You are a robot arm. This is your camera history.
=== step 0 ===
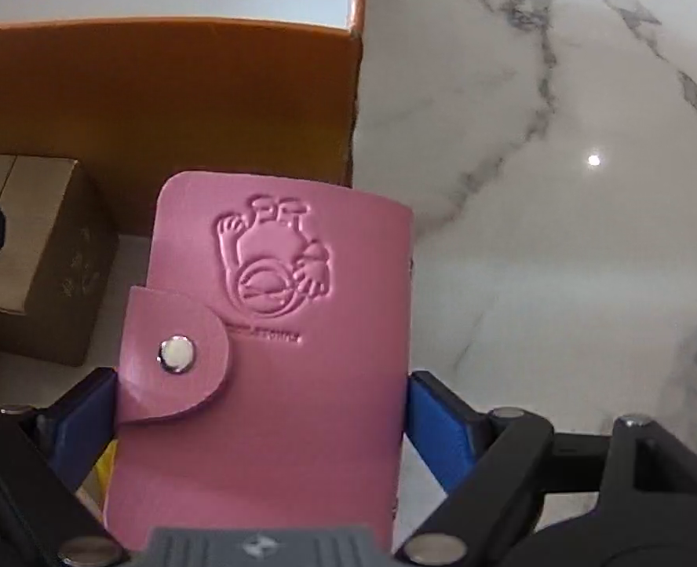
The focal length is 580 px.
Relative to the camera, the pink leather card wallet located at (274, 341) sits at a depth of 13 cm.
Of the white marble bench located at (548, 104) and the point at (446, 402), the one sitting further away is the white marble bench located at (548, 104).
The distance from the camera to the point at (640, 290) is 24 cm.
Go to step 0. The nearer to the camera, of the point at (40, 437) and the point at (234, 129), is the point at (40, 437).
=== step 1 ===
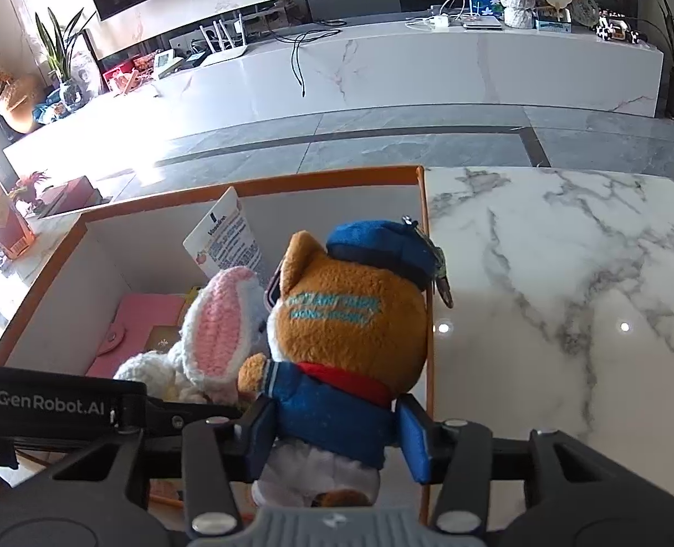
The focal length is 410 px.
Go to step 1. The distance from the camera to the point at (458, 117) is 138 cm.
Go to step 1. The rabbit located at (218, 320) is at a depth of 17 cm.
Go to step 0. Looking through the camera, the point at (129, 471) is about 12 cm away.
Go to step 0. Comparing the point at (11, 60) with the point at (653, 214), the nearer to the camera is the point at (11, 60).
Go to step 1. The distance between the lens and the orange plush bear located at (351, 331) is 13 cm.
